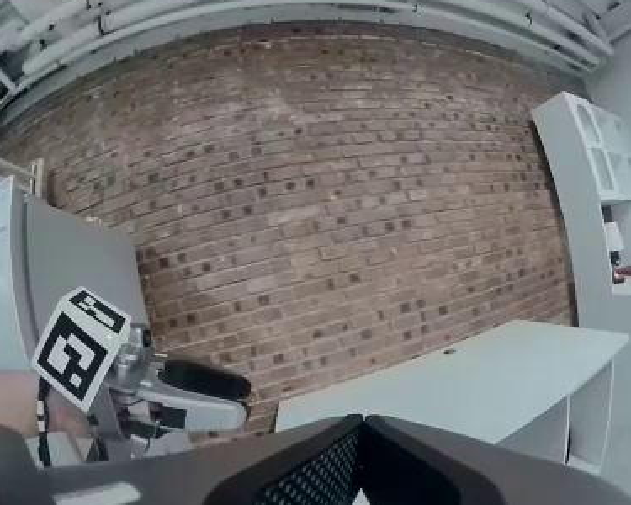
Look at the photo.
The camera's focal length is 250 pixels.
**Question:** Could you check if the brick wall at pixel (337, 204) is closer to the camera than 2300 mm?
**Answer:** Yes.

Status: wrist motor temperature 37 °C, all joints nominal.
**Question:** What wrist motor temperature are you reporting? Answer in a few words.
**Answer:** 37 °C

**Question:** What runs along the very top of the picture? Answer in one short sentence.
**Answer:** White pipes run along the top.

**Question:** For this photo, is the spot at (285, 342) or the spot at (475, 96) closer to the camera?
**Answer:** The spot at (285, 342).

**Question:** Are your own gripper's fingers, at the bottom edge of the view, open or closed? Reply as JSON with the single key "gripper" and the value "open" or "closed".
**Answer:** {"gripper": "closed"}

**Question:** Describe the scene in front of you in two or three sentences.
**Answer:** I'm looking at an indoor space with a large brown brick wall and white pipes running along the ceiling. White furniture stands on the right, and a grey, box-shaped object is on the left. A device carrying a cube with black-and-white markers is at the lower left, beside what looks like part of a person's arm.

